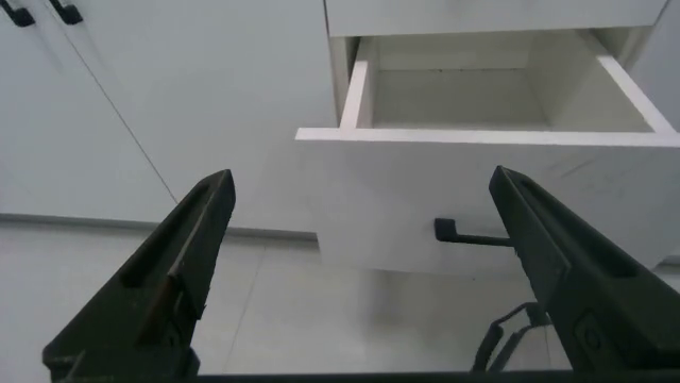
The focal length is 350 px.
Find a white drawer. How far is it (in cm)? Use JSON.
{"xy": [359, 17], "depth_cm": 41.8}
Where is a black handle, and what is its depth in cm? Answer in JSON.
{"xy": [27, 21], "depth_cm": 47.8}
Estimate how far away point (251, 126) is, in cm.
55.9
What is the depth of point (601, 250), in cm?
8.7
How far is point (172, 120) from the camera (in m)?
0.577
